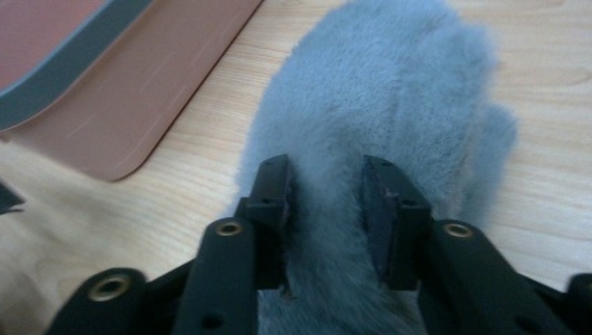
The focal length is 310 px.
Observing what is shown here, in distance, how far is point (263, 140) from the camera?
12.5 centimetres

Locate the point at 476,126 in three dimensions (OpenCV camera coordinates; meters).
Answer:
(0.061, -0.014, 0.103)

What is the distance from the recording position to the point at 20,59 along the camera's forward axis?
28.3 centimetres

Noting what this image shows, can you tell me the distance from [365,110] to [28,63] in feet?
1.120

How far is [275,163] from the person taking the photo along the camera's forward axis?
9.9 centimetres

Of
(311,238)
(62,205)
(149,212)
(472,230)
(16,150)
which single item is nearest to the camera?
(472,230)

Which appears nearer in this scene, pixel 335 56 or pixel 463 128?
pixel 463 128

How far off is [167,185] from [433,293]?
183 millimetres

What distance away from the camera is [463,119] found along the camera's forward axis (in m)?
0.101

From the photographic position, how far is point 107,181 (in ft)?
0.706

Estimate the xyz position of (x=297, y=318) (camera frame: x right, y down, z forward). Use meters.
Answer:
(0.000, 0.042, 0.085)

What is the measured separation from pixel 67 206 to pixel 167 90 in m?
0.111

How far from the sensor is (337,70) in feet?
0.411

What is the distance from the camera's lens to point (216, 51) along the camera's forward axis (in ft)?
0.833

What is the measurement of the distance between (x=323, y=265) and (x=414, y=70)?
82mm

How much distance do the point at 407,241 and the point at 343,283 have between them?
0.079 ft

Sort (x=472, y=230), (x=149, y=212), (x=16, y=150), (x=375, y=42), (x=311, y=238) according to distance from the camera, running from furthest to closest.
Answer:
(x=16, y=150)
(x=149, y=212)
(x=375, y=42)
(x=311, y=238)
(x=472, y=230)

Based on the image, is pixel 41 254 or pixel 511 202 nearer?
pixel 511 202

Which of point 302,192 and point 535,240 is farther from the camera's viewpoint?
point 535,240

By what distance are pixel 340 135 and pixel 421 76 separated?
0.134 feet

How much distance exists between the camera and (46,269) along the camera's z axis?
19.3 centimetres

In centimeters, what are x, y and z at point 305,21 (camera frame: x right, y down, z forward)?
(0.8, -12.5, 26.1)

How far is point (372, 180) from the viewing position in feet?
0.298
